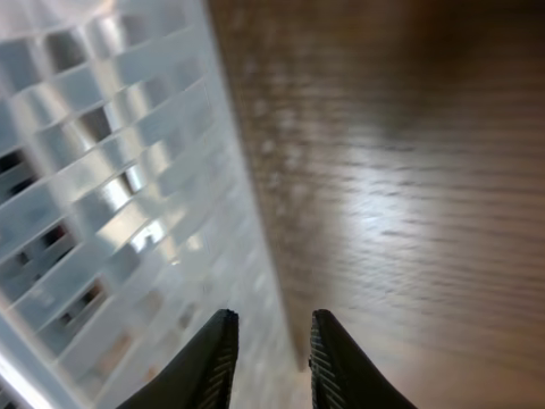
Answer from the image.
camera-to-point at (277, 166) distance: 13.2 cm.
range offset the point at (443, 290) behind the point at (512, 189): 3.0 cm.
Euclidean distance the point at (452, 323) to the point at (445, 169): 6.8 cm.
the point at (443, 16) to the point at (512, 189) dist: 5.3 cm.
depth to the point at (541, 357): 13.7 cm.
